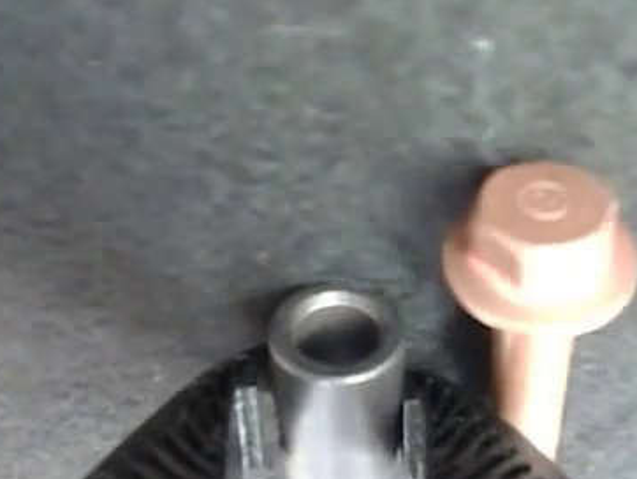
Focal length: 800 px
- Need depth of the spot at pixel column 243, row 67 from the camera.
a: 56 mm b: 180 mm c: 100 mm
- c: 100 mm
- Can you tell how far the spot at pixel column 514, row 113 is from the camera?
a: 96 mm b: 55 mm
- a: 96 mm
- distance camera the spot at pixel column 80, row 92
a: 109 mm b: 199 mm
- a: 109 mm
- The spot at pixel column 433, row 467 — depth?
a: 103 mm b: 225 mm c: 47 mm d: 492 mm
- a: 103 mm
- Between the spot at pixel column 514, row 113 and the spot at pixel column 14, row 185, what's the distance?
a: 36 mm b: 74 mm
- b: 74 mm
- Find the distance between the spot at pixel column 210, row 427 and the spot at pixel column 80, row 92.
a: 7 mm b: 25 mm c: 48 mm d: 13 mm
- c: 48 mm
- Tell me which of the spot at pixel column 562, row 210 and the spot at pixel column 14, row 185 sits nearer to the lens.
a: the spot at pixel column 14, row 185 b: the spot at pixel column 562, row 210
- b: the spot at pixel column 562, row 210
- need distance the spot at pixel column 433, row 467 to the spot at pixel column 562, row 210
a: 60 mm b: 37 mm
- b: 37 mm
